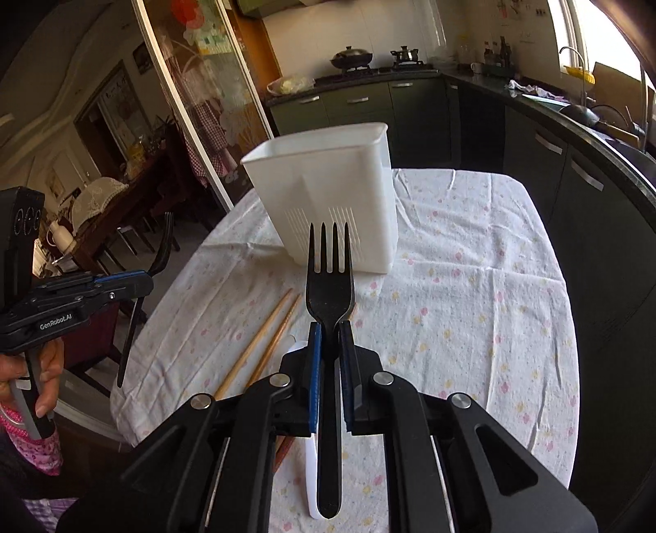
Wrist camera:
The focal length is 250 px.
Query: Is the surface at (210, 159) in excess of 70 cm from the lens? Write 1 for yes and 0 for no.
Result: 1
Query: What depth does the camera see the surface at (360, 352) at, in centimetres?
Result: 9.7 cm
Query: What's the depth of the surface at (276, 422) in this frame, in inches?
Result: 2.6 in
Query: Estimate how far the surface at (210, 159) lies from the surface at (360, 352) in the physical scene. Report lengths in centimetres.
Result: 137.0 cm
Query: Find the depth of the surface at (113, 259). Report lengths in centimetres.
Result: 206.4 cm
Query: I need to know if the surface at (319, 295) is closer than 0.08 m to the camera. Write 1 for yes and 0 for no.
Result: 0
